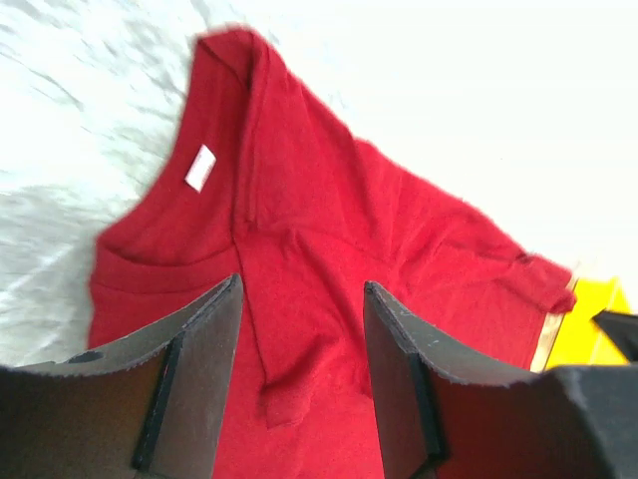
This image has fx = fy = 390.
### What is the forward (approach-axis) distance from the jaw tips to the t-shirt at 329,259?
12.3 cm.

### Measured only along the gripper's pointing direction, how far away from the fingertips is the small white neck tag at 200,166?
12.4 cm.

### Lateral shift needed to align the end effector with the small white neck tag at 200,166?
Left by 7.4 cm.

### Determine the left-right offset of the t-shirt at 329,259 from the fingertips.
Right by 1.5 cm.

